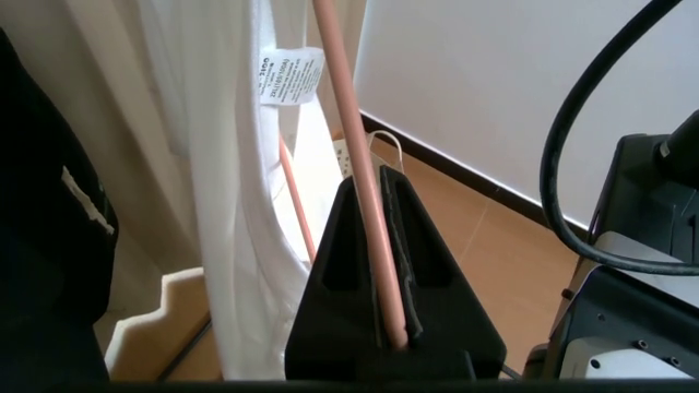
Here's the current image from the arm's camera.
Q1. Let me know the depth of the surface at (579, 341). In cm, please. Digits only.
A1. 34.9

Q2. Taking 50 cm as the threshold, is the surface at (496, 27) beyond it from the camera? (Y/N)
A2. Y

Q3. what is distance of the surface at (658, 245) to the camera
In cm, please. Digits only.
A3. 38.7

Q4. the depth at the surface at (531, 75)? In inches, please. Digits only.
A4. 46.0

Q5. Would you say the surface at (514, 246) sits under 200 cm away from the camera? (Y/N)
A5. Y

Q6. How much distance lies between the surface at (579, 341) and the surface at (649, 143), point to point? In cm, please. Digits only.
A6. 30.8

